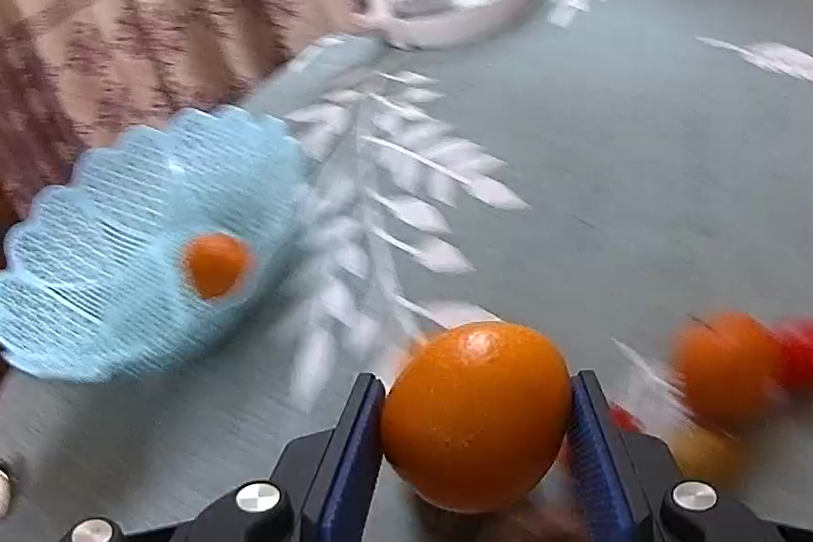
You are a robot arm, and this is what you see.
Operator: Of the two, the orange fruit at (478,407) and the light blue lattice basket at (89,297), which one is farther back? Reply in plain English.
Robot: In this photo, of the orange fruit at (478,407) and the light blue lattice basket at (89,297), the more distant one is the light blue lattice basket.
Operator: Verify: width of the orange fruit at (478,407) > 6 cm? (yes/no)
Robot: No.
Operator: Distance from the light blue lattice basket at (89,297) to the orange fruit at (478,407), in cm? Reply in plain English.
Robot: A straight line from the orange fruit at (478,407) to the light blue lattice basket at (89,297) would be 33.1 cm long.
